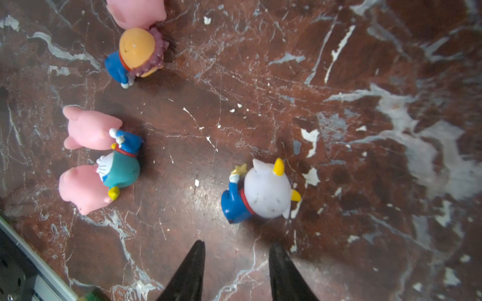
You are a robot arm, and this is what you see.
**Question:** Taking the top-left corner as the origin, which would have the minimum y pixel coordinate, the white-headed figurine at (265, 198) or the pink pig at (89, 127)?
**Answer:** the pink pig

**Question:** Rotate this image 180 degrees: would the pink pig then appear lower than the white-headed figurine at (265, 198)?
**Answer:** yes

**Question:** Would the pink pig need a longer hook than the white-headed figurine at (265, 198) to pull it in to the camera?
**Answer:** yes

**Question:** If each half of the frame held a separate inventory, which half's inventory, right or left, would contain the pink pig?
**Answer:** left

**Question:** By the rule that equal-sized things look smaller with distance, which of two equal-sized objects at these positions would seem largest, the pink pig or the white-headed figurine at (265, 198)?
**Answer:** the white-headed figurine

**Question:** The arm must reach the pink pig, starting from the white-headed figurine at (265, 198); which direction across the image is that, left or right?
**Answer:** left

